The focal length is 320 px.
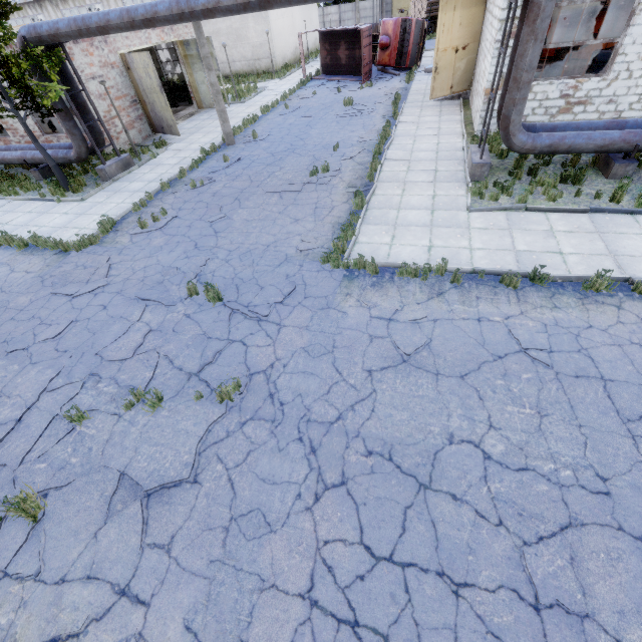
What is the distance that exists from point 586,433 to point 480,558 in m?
2.46

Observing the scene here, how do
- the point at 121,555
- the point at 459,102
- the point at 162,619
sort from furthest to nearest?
the point at 459,102, the point at 121,555, the point at 162,619

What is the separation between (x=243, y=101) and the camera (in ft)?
78.6

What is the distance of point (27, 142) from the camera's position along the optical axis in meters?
18.9

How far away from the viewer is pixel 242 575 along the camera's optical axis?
13.1 ft

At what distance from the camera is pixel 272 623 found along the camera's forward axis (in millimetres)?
3643

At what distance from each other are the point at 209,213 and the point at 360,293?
6990 mm

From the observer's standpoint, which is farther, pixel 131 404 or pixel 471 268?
pixel 471 268

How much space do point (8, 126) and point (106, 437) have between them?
23.3 metres

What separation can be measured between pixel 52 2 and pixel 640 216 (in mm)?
52988

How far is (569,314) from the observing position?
632 cm

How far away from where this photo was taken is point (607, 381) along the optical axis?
5242mm

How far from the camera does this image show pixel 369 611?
11.9 feet

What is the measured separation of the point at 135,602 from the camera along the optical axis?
3.91m

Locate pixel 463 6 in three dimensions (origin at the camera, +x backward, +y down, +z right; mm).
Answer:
(-15008, -14703, 6683)

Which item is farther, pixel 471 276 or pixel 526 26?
pixel 526 26

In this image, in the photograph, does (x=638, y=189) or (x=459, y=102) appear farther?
(x=459, y=102)

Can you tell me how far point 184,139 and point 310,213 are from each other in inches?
515

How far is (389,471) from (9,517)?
5649 mm

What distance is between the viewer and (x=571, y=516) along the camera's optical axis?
159 inches

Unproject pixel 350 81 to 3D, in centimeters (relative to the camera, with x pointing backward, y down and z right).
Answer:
(-2506, -1868, 231)

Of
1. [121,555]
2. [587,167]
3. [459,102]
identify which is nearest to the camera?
[121,555]

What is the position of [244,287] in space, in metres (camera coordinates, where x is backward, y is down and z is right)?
(-8.02, -0.84, -1.92)
